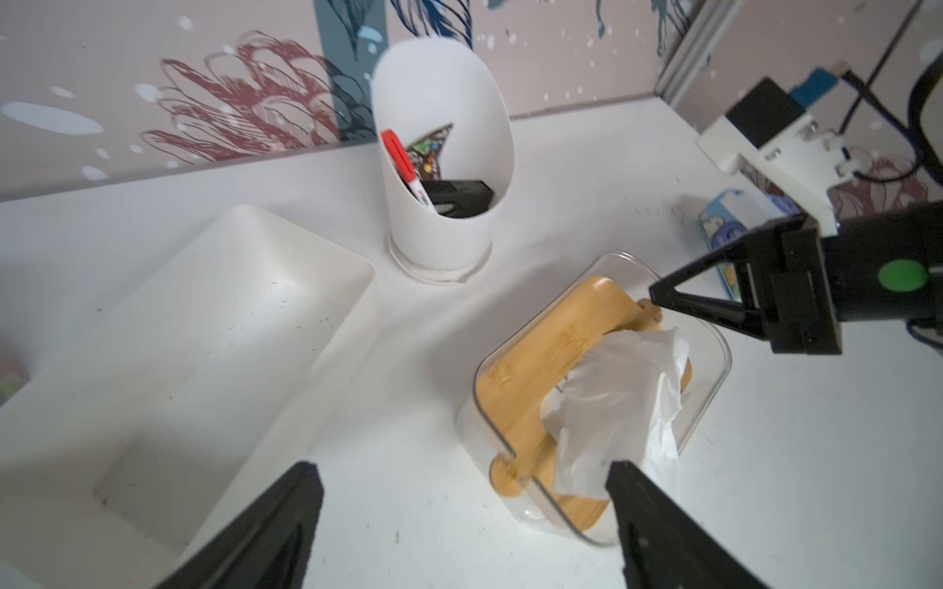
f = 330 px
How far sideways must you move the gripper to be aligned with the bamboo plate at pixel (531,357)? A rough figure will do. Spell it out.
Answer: Forty-seven millimetres to the right.
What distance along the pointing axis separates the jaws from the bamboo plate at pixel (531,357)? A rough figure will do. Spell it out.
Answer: One hundred twenty-eight millimetres.
